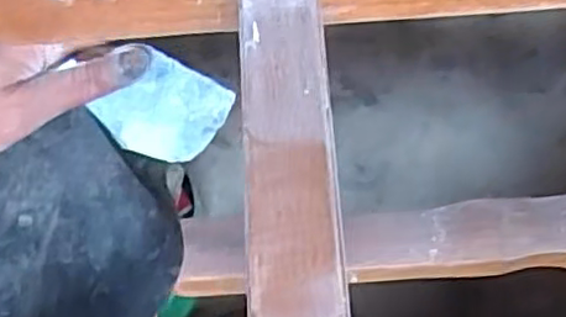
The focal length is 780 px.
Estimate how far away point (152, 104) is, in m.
0.395
